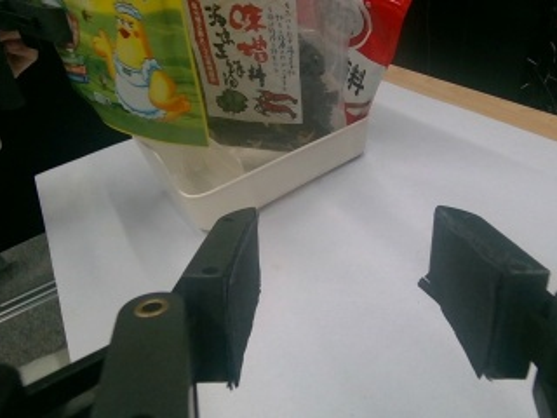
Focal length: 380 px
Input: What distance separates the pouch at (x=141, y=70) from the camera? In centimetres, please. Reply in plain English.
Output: The pouch at (x=141, y=70) sits about 27.1 cm away.
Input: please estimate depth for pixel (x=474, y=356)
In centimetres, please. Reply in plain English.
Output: About 7.5 cm.
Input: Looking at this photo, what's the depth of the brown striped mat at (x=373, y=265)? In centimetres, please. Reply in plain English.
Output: I can't find the brown striped mat in this picture.
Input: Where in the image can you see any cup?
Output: No cup in view, so I can't say.
